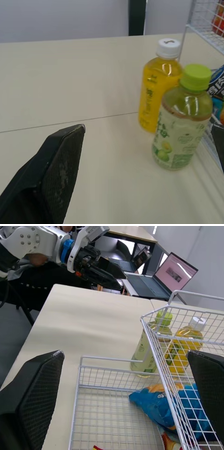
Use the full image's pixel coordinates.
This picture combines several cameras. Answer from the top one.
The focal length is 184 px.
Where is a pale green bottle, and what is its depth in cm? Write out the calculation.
Pixel: (183, 121)
Opposite edges: (159, 111), (208, 122)
Apparent span = sqrt((208 - 159)^2 + (122 - 111)^2) = 50 px
Physical span: about 5.8 cm
Distance from the camera = focal length * physical span / apparent span = 184 * 5.8 / 50 = 21.3 cm
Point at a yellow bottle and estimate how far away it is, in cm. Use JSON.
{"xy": [158, 88], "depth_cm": 26.4}
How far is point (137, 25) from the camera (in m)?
0.766
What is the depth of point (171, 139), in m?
0.235
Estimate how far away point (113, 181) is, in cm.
25.7
